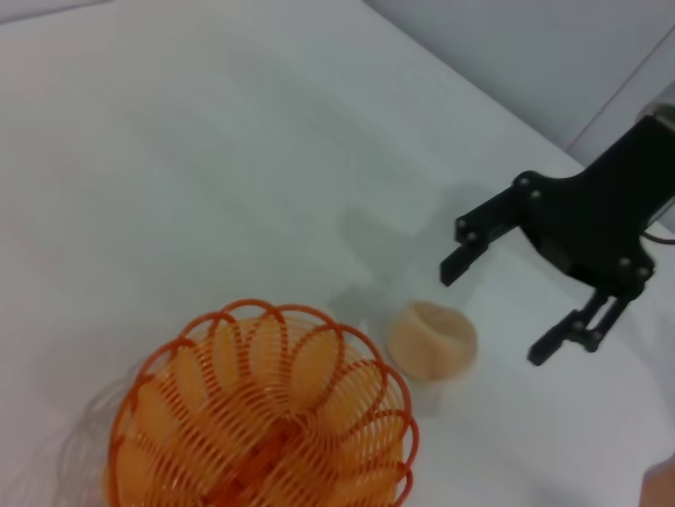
Prompt: Jaw opening for the pastry?
Response: Maybe 5.8 centimetres.

Prompt: What's the distance from my viewpoint to the pastry?
Response: I'd say 43.7 centimetres.

